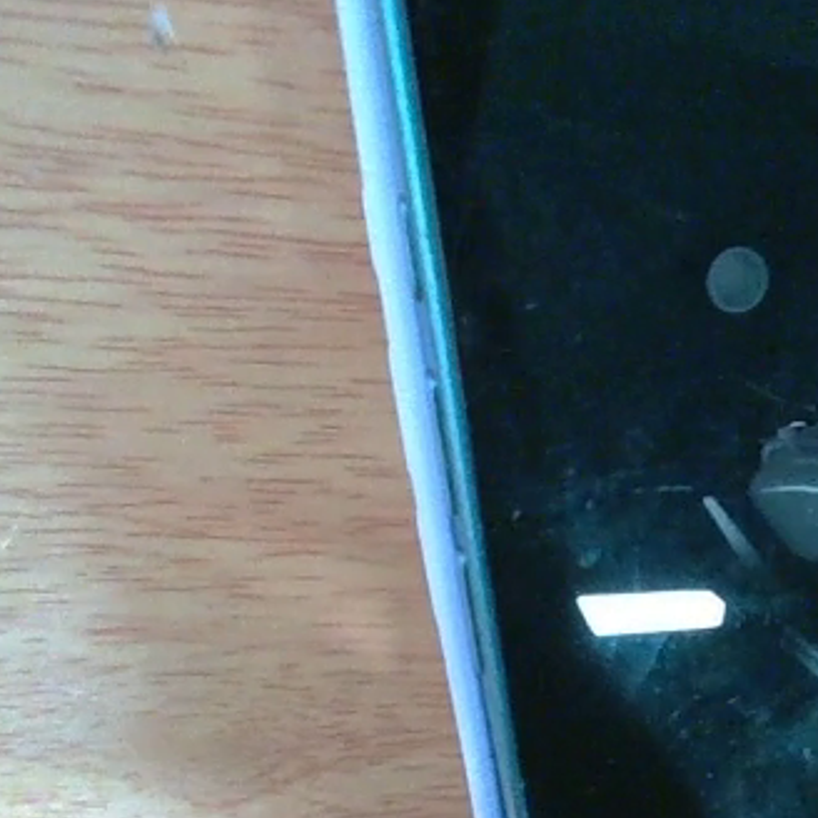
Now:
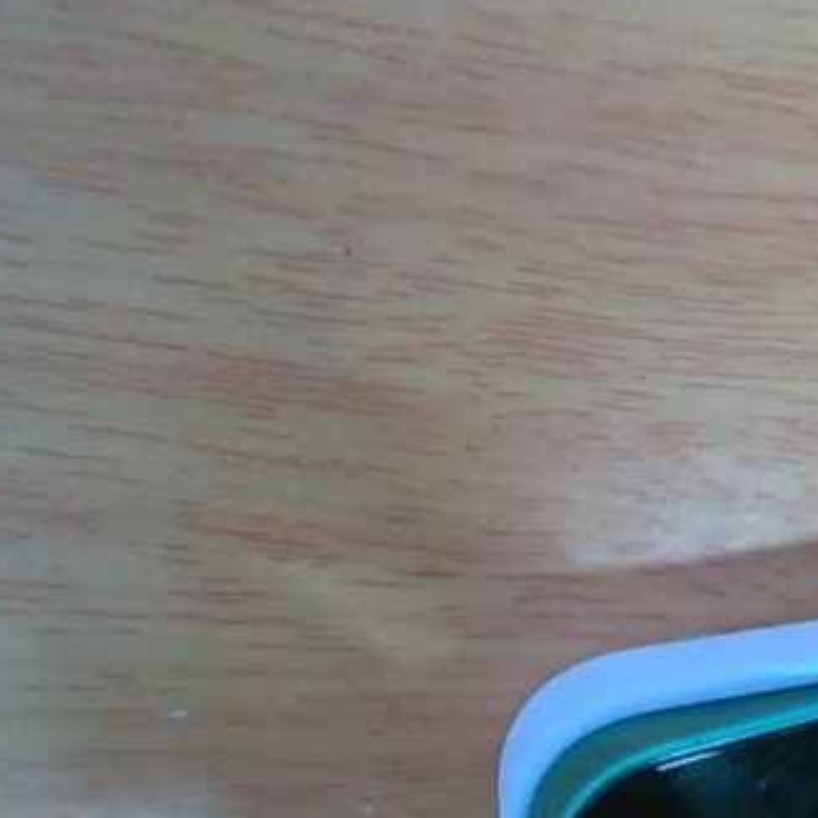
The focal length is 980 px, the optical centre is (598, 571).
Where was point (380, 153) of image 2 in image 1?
out of view
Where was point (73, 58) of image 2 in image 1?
out of view
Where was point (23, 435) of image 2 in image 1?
out of view
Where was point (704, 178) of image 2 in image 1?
out of view
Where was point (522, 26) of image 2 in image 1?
out of view
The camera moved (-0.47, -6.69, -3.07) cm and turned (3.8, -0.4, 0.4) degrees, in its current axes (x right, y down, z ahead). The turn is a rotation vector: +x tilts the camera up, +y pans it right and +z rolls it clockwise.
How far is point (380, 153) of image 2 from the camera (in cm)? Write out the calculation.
Same point in image 1: out of view, so can't triangulate
Depth by eye ≈ 8.0 cm
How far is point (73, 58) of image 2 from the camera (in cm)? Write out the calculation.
Same point in image 1: out of view, so can't triangulate
Depth by eye ≈ 7.3 cm
